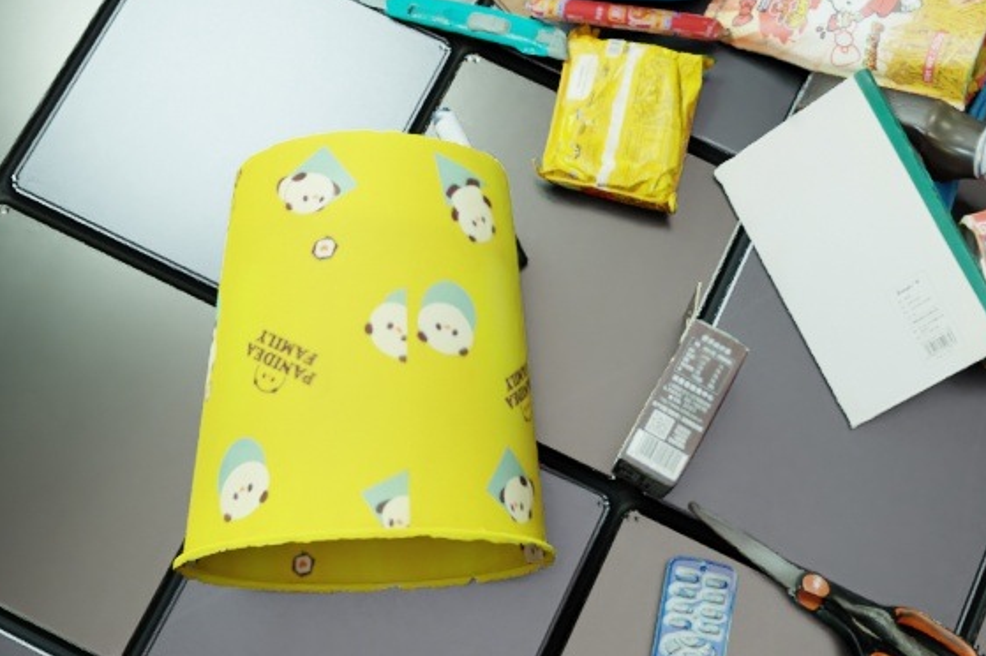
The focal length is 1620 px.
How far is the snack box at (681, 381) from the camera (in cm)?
108.3
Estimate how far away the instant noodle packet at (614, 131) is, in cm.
117.8
